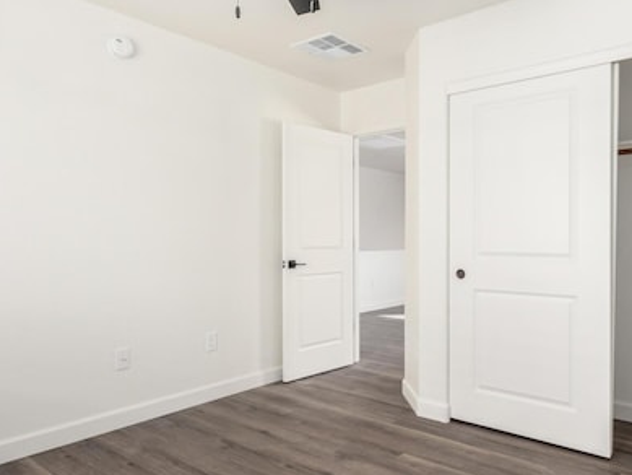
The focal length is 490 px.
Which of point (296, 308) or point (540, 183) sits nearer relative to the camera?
point (540, 183)

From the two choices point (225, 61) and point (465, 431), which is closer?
point (465, 431)

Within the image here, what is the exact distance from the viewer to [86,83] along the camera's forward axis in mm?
3164

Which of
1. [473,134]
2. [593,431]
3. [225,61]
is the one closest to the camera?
[593,431]

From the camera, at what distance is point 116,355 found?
329cm

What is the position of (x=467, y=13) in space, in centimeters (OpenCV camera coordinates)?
(98, -144, 308)

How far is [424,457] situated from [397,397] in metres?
1.01

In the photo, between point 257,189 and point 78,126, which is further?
point 257,189

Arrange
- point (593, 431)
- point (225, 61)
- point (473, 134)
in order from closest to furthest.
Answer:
point (593, 431)
point (473, 134)
point (225, 61)

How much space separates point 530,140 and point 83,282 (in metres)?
2.83

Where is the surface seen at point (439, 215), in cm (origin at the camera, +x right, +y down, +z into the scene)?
(84, -15, 323)

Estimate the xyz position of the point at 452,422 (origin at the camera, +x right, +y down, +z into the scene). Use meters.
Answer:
(0.90, 1.20, 3.16)

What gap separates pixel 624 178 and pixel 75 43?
3571 millimetres

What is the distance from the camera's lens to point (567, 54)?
267 centimetres

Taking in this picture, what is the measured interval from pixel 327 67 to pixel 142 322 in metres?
2.45

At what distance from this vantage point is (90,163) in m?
3.18

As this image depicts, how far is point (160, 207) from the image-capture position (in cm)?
351

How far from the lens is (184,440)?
3.04 m

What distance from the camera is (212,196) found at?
3.81m

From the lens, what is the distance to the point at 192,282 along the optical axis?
370 cm

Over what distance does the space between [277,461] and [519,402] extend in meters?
1.45

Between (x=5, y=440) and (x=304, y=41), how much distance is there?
121 inches

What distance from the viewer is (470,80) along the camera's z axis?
307cm
